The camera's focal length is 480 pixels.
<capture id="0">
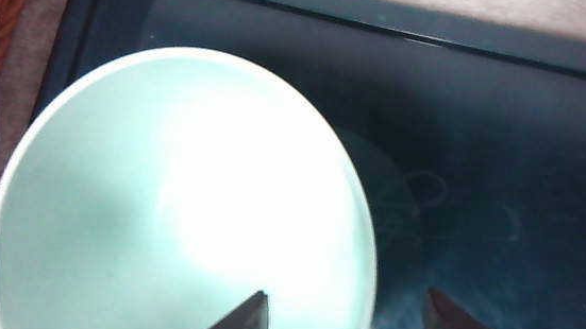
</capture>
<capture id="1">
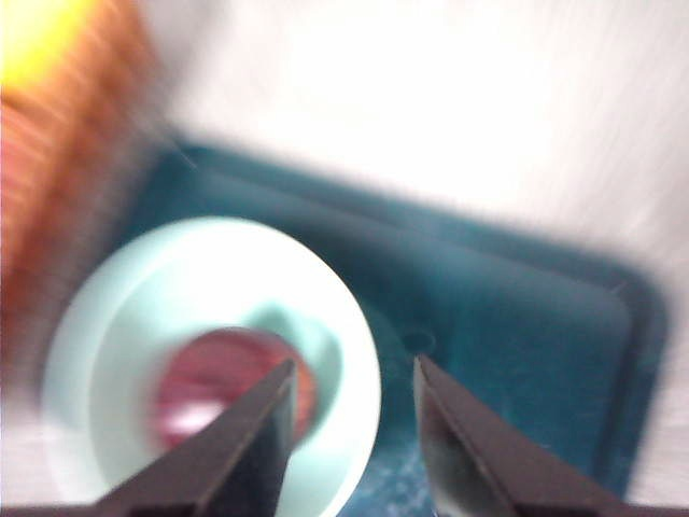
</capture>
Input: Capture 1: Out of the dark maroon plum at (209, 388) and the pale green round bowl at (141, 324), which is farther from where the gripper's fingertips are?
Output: The pale green round bowl.
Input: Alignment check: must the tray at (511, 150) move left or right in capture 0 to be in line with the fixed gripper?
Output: Left.
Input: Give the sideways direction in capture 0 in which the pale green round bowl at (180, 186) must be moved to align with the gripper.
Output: Right.
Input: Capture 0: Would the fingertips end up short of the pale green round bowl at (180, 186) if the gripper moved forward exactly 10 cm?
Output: No.
